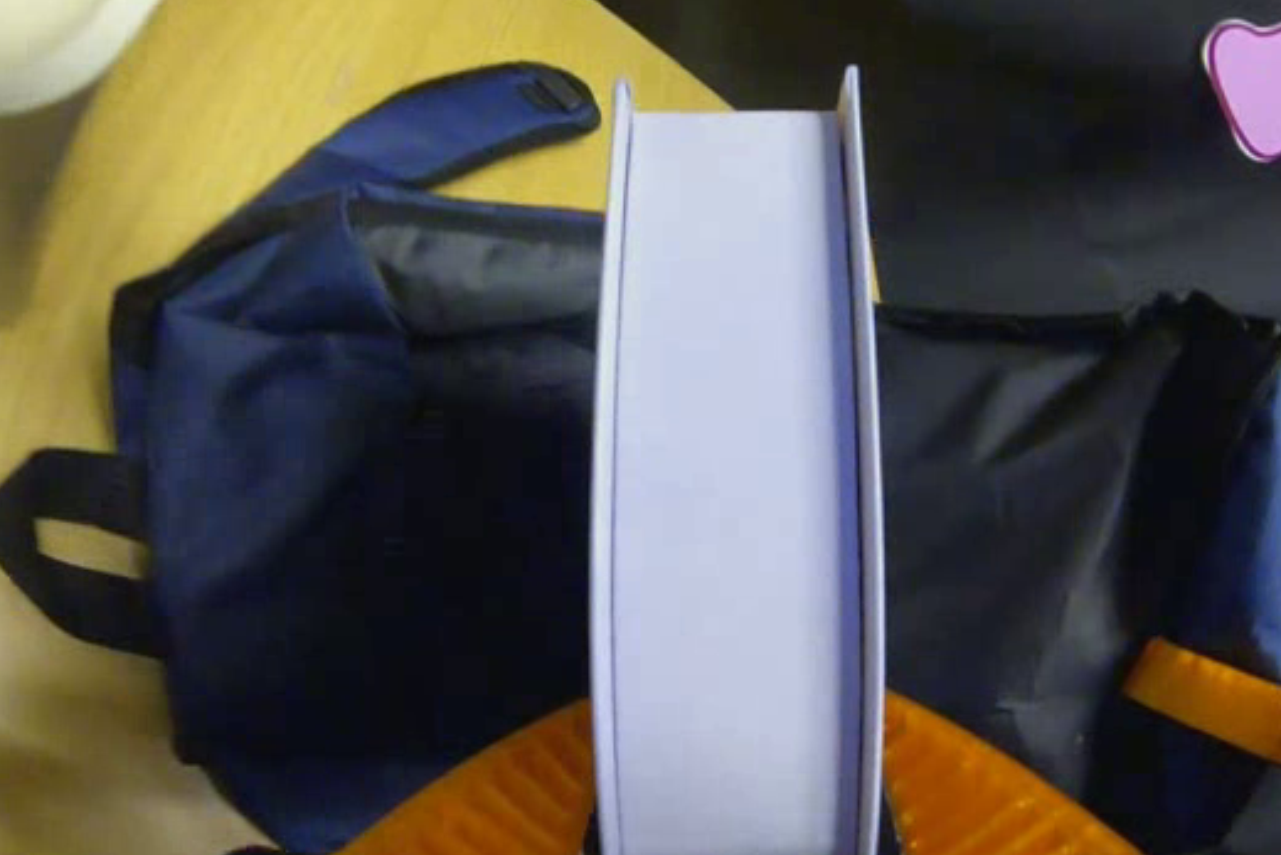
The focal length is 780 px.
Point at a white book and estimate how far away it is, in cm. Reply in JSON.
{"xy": [730, 338], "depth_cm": 10.9}
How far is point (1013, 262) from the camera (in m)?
0.727
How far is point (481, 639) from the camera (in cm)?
22.4
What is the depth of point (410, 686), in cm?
20.6
